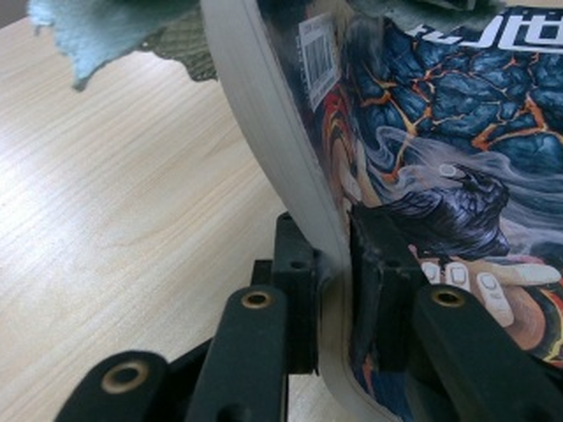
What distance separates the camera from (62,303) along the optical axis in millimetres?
159

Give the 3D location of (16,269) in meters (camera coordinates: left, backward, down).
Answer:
(0.118, -0.175, 0.026)

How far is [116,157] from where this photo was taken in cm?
21.7

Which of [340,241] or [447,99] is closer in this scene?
[340,241]

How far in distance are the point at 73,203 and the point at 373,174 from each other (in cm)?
15.0

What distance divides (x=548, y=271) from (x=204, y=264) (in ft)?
0.40

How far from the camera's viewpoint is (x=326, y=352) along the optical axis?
8.6cm

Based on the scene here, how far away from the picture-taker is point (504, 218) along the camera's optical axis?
129 millimetres

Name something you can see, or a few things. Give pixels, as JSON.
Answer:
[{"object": "cloth", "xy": [94, 30]}]

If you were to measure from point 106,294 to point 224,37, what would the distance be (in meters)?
0.13

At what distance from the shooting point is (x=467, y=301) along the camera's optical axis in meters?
0.07

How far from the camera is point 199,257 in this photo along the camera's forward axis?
161mm

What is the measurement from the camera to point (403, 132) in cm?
17.3

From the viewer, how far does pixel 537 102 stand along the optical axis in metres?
0.17

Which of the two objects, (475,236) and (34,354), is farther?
(34,354)

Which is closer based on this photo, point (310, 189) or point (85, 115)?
point (310, 189)

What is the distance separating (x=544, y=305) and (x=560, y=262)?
0.060ft

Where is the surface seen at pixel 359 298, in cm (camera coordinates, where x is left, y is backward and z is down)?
(-1.7, -8.2, 1.9)
